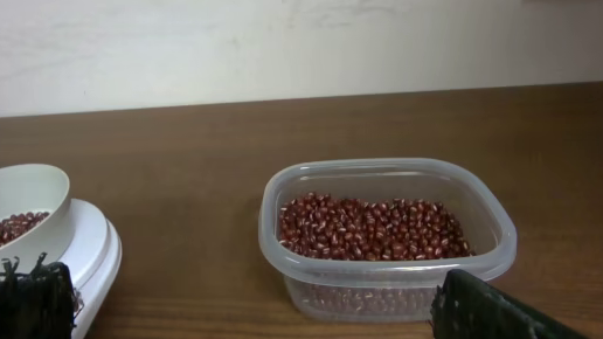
the bowl at pixel (341, 291) breadth ... 15.6 cm
